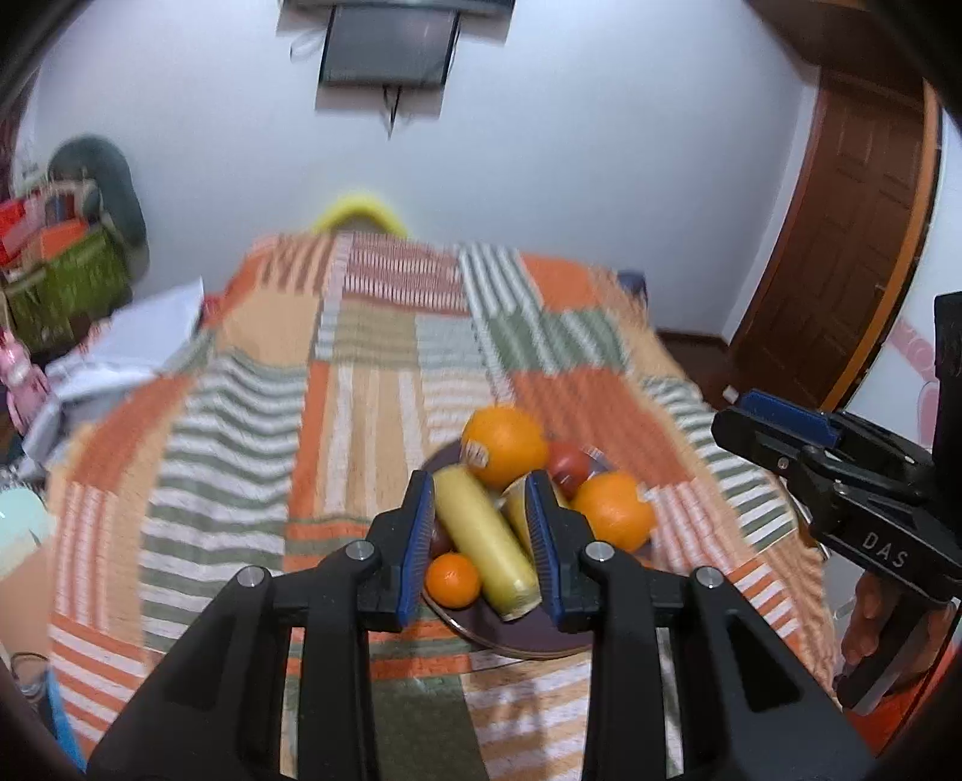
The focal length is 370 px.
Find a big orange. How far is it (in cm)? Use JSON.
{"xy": [504, 445], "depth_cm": 23.9}
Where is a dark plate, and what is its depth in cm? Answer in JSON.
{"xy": [523, 649], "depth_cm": 18.2}
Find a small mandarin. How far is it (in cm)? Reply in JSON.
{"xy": [453, 578], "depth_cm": 19.3}
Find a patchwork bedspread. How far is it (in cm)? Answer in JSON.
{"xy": [253, 421], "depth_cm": 28.0}
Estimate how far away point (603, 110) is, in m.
1.04
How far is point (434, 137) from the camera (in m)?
1.02
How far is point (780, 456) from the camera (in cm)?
10.6
